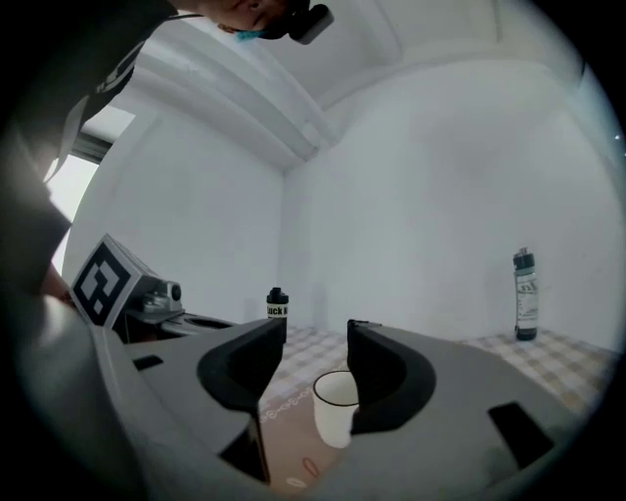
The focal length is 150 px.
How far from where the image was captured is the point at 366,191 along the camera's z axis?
658 millimetres

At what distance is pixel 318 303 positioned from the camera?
0.695 m

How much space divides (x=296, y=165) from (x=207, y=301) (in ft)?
3.516

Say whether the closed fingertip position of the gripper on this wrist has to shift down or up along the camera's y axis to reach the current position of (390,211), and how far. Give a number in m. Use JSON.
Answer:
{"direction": "up", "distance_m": 0.206}

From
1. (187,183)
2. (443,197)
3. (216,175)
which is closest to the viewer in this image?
(443,197)

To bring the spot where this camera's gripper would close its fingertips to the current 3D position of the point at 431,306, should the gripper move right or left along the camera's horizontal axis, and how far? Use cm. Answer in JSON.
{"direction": "right", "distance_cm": 41.4}

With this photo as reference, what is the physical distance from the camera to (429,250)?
1.480ft

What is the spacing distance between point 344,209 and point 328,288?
1.285 feet

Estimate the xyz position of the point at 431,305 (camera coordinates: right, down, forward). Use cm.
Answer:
(40.7, 19.9, 40.9)

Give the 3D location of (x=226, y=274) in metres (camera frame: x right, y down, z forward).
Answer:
(-0.442, 0.133, 0.677)

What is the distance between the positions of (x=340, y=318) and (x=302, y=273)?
31.2 centimetres

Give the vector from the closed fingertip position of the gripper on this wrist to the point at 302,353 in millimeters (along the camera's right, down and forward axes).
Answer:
(-29, 288, 309)

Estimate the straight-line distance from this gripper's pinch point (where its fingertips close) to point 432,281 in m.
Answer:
0.532

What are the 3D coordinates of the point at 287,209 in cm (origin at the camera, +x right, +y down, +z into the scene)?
(-18.6, -26.8, 100.2)

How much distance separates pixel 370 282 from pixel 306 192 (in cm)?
66.7

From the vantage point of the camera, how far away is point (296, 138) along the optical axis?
2.784 ft

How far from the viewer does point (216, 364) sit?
4.3 centimetres

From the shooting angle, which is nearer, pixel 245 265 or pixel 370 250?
pixel 370 250

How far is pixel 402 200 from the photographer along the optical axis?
0.544 metres

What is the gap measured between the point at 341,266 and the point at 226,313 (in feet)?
2.007

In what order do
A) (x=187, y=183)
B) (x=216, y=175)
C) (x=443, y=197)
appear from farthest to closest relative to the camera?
(x=216, y=175) → (x=187, y=183) → (x=443, y=197)

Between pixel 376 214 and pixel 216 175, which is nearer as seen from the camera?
pixel 376 214

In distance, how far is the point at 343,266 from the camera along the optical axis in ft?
2.152

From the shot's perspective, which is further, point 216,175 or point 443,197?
point 216,175

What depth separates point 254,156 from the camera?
920 millimetres

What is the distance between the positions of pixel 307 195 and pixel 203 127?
802mm

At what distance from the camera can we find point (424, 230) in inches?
18.70
